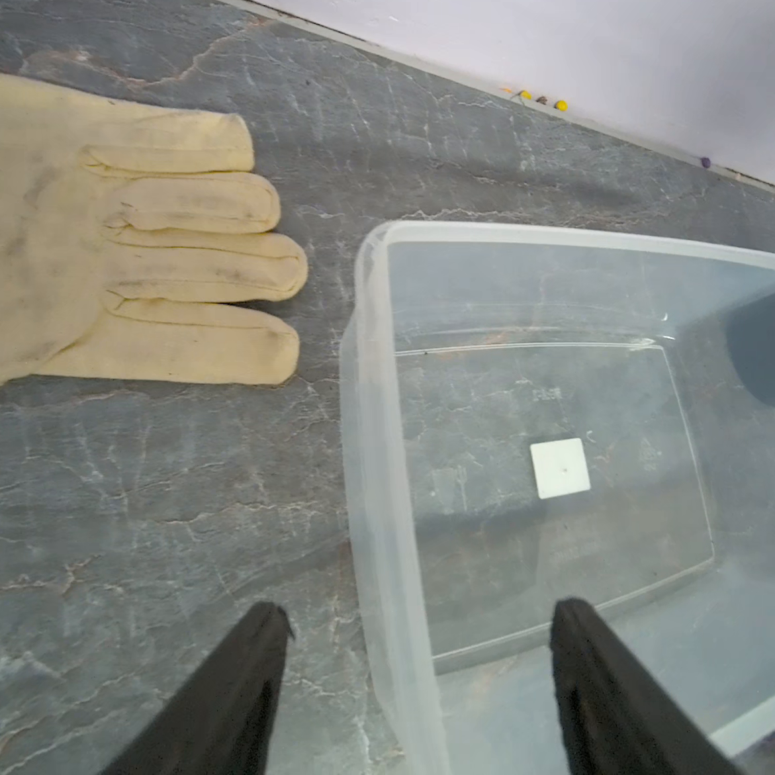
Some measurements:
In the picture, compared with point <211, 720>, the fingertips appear higher.
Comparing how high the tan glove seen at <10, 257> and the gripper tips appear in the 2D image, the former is higher.
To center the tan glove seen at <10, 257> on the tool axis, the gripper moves 16.4 cm left and 4.6 cm up.
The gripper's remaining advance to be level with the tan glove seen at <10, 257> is 12.1 cm.
